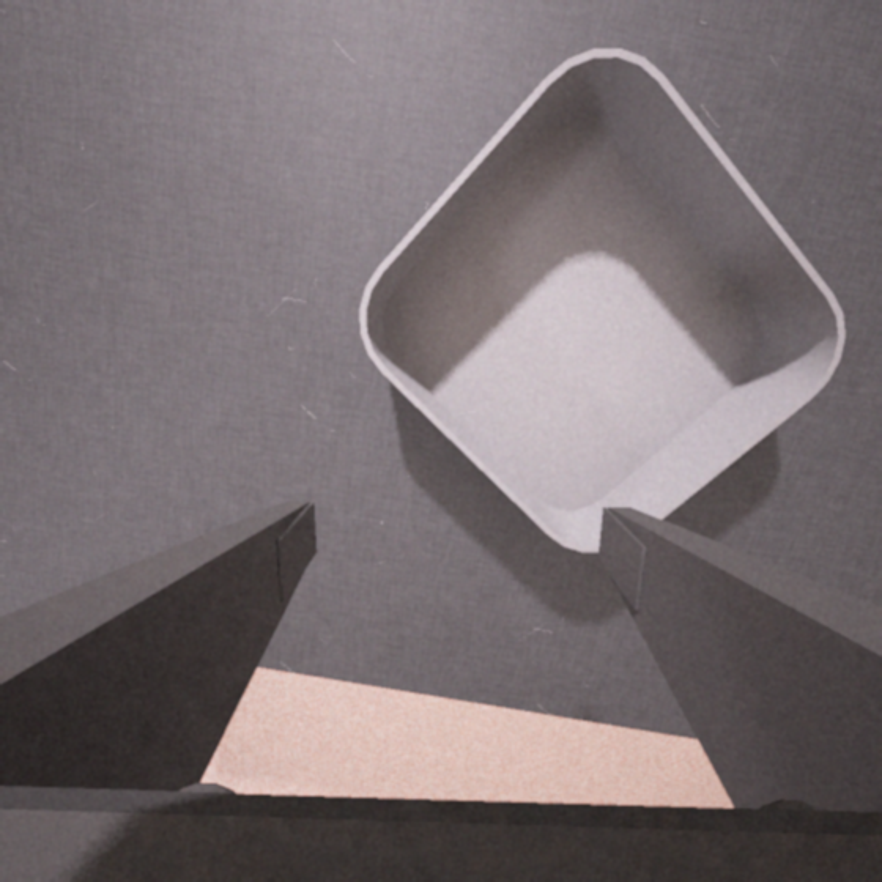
<question>Determine the lateral and vertical displacement of the end effector required to align it with the tray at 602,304 in the end effector's frame. Answer in inches. Number only. Count right and down as positive.</question>
<answer>[2.8, -2.8]</answer>
<question>If the end effector travels 2.5 inches straight along where it's pointed, does it stop short of the tray? Return a boolean.</question>
<answer>True</answer>
<question>Along the gripper's forward direction, how far do the fingertips have left to the point at 216,175 in inches? Number only.</question>
<answer>4.2</answer>
<question>How far does the point at 320,100 sit from the gripper fingertips in inches? Number only.</question>
<answer>7.9</answer>
<question>Along the hand's own axes, what displacement gets it to the point at 575,68 in inches? Number only. Use signs: + is right and down and forward.</question>
<answer>[1.6, -5.8, 2.4]</answer>
<question>The point at 216,175, left of the hand or right of it?</question>
<answer>left</answer>
